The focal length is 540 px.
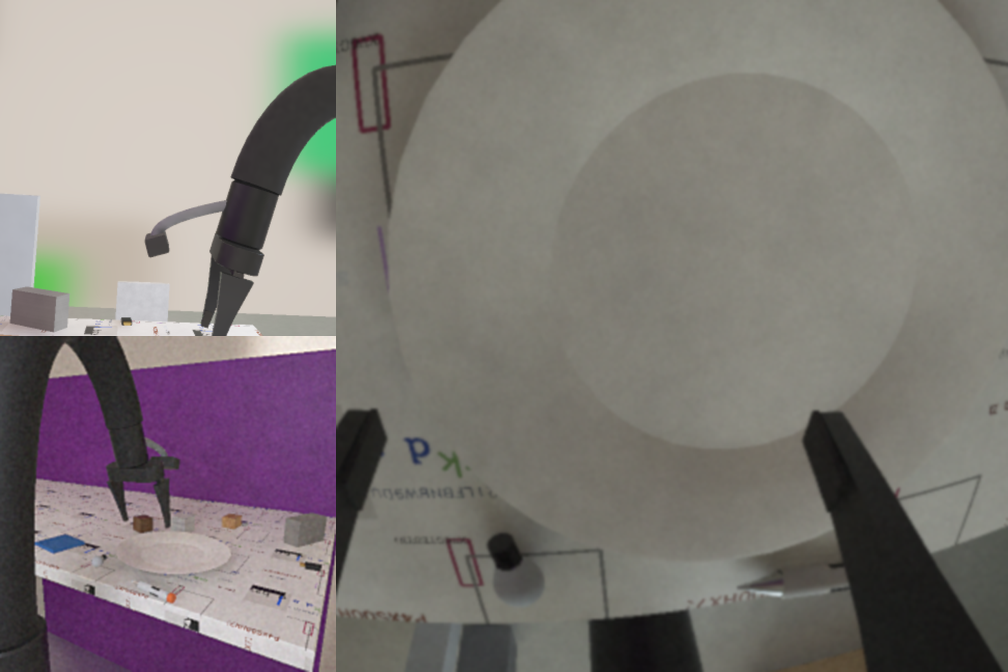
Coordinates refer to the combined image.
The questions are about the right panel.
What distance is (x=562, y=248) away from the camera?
0.168 metres

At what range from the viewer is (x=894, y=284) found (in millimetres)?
196

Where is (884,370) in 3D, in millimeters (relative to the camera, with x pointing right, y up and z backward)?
(86, -15, -208)

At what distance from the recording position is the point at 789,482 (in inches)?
8.43

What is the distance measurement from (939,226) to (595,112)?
0.132 metres

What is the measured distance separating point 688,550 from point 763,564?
5.5 centimetres

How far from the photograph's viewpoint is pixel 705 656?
1.718 meters

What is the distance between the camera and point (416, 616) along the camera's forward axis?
0.227 meters

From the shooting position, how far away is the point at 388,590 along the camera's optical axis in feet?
0.716

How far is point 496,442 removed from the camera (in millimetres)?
180

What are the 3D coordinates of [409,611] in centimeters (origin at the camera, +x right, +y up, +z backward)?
(-12.5, -14.1, -22.5)

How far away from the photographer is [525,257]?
16.4 centimetres
